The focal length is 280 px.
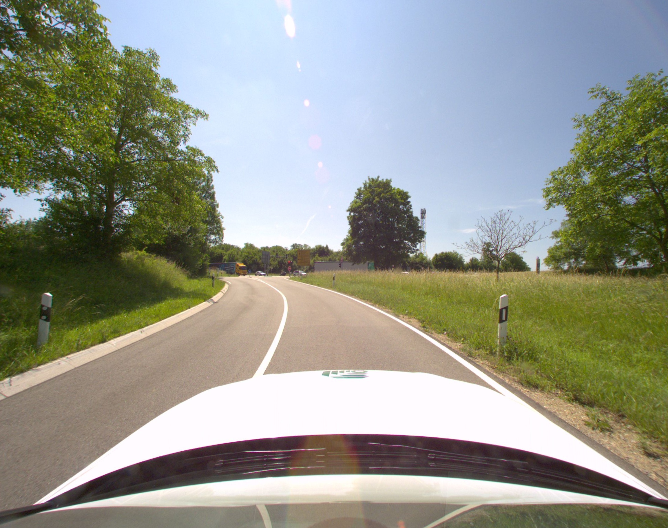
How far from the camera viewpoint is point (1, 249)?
7.90 m

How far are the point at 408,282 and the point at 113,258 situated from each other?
1608 centimetres

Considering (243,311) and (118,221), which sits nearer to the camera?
(243,311)

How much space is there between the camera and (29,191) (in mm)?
8027

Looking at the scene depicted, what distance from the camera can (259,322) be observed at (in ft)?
26.1

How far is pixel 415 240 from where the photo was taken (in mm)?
41287

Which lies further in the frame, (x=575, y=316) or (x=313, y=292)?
(x=313, y=292)

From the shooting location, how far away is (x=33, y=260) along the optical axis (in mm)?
9864

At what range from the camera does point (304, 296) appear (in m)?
14.1

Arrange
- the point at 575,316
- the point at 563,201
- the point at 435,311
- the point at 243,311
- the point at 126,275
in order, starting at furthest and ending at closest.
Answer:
the point at 126,275
the point at 563,201
the point at 243,311
the point at 435,311
the point at 575,316

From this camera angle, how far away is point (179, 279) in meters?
20.7

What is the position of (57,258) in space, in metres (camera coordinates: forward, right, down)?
(11.29, -10.83, -0.23)

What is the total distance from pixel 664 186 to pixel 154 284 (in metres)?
23.6

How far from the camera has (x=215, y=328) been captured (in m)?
7.46

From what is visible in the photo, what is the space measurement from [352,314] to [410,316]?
1.79m

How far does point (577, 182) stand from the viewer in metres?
11.7

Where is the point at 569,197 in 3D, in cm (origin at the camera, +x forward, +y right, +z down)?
(1285, 1103, -307)

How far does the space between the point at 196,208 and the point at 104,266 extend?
5617mm

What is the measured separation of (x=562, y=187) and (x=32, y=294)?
20796 mm

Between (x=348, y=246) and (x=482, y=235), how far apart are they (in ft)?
73.8

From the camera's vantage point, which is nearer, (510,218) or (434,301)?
(434,301)

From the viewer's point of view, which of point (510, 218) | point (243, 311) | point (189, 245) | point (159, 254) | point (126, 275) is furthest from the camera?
point (189, 245)

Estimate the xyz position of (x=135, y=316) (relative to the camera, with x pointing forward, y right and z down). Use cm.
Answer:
(786, -545, 142)
